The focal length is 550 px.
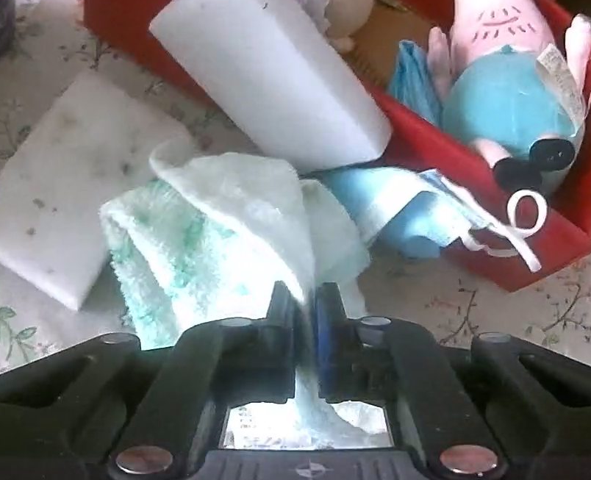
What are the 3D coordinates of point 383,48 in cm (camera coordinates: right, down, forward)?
(5.6, -12.2, 33.4)

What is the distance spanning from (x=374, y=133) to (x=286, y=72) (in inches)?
1.63

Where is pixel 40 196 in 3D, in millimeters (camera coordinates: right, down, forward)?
(-104, -15, 208)

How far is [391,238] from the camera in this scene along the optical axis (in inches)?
9.19

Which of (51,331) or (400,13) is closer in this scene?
(51,331)

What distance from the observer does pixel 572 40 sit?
0.261 meters

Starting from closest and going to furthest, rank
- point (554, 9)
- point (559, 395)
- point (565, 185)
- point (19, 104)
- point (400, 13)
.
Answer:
point (559, 395) < point (19, 104) < point (565, 185) < point (554, 9) < point (400, 13)

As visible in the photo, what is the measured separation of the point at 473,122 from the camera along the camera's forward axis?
9.83 inches

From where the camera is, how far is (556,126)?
9.21 inches

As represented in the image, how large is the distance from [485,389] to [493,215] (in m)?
0.158

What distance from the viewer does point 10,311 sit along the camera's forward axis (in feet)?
0.681

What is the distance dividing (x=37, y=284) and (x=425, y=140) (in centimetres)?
16.9

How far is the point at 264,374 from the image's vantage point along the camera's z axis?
9.6 cm

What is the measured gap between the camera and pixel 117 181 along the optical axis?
0.224 meters

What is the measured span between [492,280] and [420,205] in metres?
0.097

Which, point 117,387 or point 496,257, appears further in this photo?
point 496,257

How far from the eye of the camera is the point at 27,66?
247mm

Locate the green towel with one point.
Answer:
(231,232)
